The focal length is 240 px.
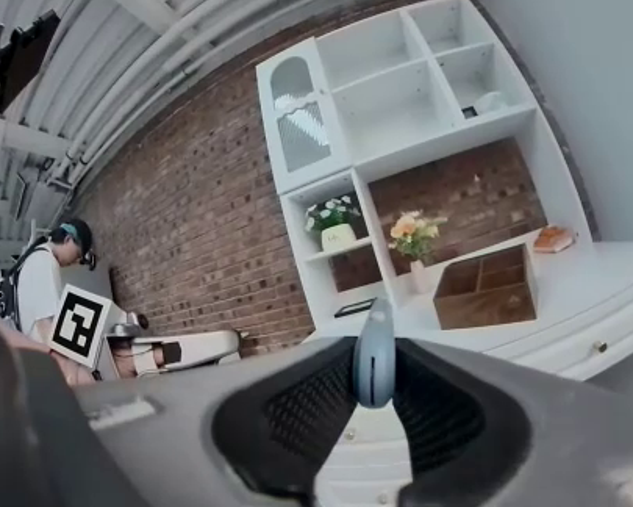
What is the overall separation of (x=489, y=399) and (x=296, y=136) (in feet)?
3.040

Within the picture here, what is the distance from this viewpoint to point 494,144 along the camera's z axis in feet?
2.616

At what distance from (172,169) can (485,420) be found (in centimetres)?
200.9

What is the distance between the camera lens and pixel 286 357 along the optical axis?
9.8cm

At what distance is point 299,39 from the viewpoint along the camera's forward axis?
3.864 ft

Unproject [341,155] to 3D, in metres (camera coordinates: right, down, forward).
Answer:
(0.076, -0.331, 0.758)

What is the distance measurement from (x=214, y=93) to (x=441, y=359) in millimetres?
1954

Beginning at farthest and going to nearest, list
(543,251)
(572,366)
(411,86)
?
(411,86), (543,251), (572,366)

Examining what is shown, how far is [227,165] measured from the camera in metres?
1.384

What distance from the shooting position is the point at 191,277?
1.533 metres

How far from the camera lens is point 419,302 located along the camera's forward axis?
2.343ft

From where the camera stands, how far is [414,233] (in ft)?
2.369

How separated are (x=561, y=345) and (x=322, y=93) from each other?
3.343 feet

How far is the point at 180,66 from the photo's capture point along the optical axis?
139.9cm

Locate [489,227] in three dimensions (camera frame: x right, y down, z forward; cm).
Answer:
(74.8, -9.6, 84.3)

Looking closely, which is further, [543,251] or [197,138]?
[197,138]

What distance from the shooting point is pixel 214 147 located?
1.428 m

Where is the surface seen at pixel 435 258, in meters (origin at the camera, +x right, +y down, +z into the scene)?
(0.516, 0.035, 0.951)

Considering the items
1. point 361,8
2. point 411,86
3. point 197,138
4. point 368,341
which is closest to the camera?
point 368,341

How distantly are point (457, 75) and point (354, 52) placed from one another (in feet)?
1.640

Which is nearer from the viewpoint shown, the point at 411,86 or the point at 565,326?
the point at 565,326

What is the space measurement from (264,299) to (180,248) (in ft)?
2.427

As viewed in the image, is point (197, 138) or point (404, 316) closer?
point (404, 316)
